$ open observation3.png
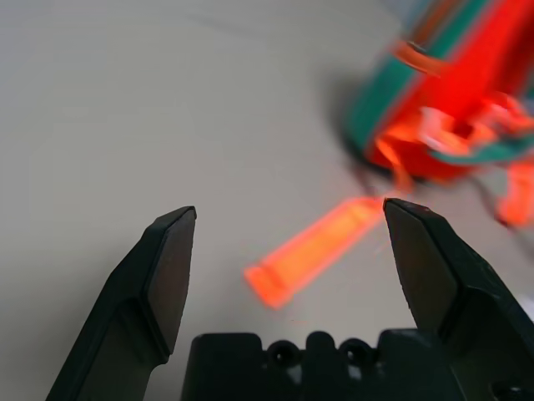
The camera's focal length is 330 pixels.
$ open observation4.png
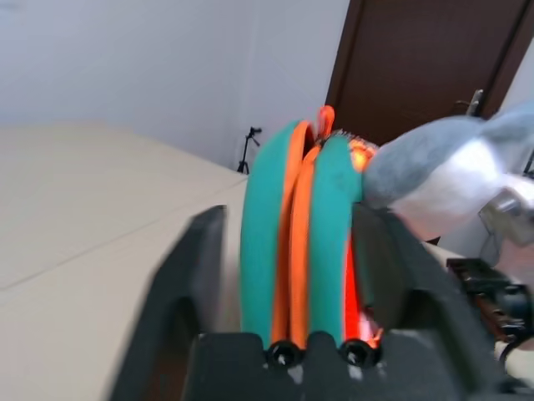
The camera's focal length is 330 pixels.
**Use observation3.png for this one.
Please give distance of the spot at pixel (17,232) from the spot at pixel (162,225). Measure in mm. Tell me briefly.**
About 113 millimeters, straight-line.

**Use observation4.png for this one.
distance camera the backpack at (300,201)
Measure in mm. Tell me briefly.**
About 189 millimeters from the camera.

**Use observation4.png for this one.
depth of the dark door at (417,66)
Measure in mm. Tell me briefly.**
Looks like 1973 millimeters.

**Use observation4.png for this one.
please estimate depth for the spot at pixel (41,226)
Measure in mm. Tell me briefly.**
I'd say 472 millimeters.

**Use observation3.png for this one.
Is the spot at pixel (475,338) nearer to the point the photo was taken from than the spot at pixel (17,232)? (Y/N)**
Y

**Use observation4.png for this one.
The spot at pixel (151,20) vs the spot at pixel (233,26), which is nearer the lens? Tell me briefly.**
The spot at pixel (151,20), it seems.

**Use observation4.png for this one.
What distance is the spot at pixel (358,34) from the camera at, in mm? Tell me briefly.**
The camera is 2022 millimeters from the spot at pixel (358,34).

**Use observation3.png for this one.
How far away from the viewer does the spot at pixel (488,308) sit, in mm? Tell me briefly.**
It's 71 millimeters away.

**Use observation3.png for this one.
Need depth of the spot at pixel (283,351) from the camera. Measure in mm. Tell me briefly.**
It's roughly 64 millimeters from the lens.

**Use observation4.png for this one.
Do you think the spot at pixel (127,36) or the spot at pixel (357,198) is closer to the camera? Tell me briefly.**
The spot at pixel (357,198), it seems.

